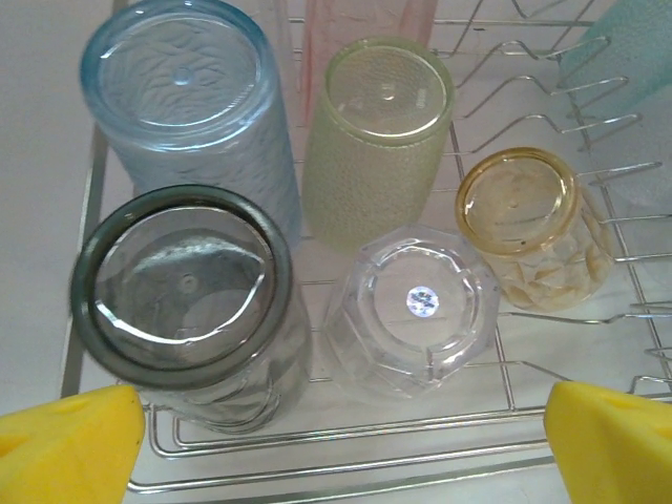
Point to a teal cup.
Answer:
(631, 41)

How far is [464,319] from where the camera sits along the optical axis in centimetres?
16.8

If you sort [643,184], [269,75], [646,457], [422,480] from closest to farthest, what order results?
[646,457]
[269,75]
[422,480]
[643,184]

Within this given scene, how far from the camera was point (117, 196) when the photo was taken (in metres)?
0.293

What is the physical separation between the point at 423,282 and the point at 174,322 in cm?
10.0

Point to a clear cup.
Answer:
[415, 310]

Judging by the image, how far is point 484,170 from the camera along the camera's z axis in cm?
20.3

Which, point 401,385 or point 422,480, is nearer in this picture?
point 401,385

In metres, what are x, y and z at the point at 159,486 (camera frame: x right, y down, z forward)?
(-0.102, 0.135, 0.234)

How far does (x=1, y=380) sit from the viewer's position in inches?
9.66

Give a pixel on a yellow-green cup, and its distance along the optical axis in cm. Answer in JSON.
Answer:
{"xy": [384, 114], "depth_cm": 17.0}

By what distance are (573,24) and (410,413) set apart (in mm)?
389

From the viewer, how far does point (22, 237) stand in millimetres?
277

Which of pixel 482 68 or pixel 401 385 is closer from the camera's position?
pixel 401 385

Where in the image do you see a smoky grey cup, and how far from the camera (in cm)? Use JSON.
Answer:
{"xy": [184, 284], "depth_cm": 11.7}

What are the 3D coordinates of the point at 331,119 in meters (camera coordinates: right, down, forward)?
(-0.002, -0.054, 0.169)

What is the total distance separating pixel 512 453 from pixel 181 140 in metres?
0.260

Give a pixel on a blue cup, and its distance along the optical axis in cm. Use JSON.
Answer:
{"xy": [184, 95], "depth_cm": 13.8}

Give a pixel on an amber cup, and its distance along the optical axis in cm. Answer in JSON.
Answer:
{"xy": [525, 215], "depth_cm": 19.3}

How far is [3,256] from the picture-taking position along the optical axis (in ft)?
0.889

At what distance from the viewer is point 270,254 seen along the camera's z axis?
0.119m

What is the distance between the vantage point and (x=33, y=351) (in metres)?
0.252

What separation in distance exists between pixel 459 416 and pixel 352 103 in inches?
7.98
